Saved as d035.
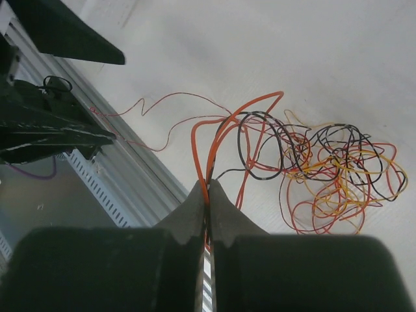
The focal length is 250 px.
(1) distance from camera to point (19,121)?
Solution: ~6.6 inches
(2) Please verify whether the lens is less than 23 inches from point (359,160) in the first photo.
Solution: yes
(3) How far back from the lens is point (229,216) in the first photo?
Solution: ~3.6 inches
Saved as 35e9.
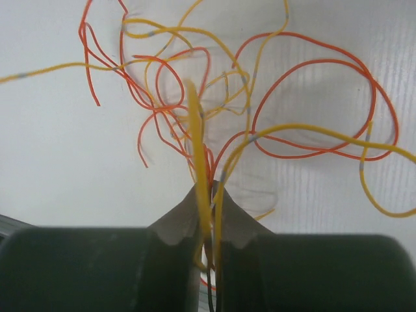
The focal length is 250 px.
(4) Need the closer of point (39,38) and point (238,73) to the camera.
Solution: point (238,73)
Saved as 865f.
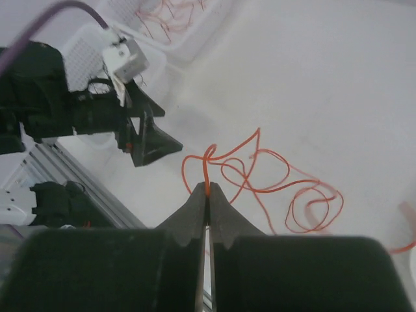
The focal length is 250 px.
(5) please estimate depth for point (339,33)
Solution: ~22.1 inches
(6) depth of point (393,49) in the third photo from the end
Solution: ~12.3 inches
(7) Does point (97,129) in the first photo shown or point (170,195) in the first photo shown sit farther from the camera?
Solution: point (170,195) in the first photo shown
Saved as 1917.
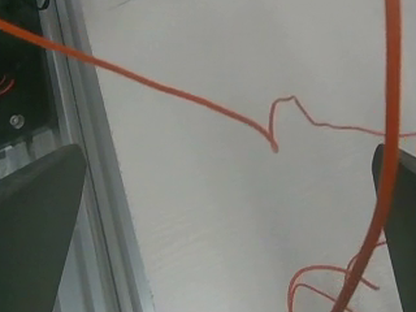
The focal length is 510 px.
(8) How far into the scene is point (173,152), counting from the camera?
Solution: ~17.2 inches
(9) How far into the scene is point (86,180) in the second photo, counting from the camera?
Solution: ~11.9 inches
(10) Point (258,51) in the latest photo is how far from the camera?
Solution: ~17.2 inches
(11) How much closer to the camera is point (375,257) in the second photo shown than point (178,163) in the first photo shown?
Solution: 15.8 inches
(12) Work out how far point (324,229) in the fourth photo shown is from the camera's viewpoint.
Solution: ~14.9 inches
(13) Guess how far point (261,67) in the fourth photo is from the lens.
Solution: ~17.0 inches
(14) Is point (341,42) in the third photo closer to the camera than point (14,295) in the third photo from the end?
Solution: no
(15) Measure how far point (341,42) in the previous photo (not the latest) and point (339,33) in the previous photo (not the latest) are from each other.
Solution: ~1.1 inches
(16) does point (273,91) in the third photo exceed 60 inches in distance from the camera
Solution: no
